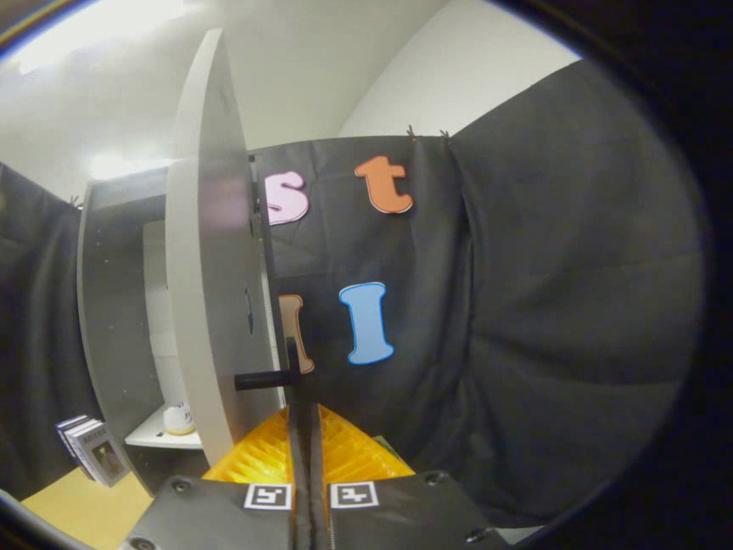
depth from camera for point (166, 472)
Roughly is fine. 37cm
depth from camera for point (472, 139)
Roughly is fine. 86cm
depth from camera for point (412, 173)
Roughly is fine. 91cm
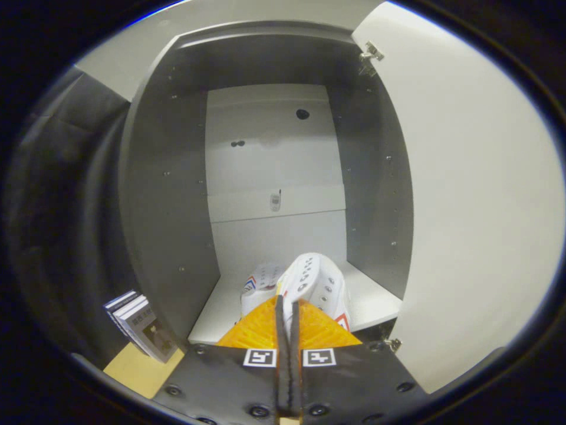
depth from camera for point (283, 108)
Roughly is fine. 45cm
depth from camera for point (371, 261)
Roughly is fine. 37cm
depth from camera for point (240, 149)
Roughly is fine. 45cm
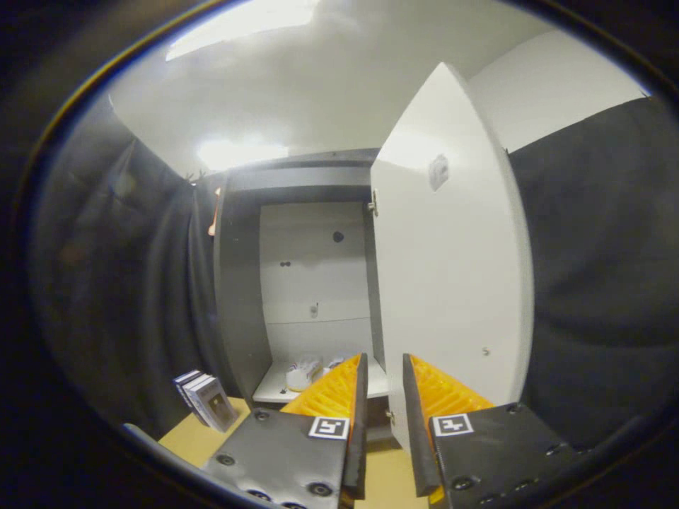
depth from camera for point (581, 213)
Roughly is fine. 46cm
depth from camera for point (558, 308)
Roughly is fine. 54cm
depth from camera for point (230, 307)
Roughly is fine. 46cm
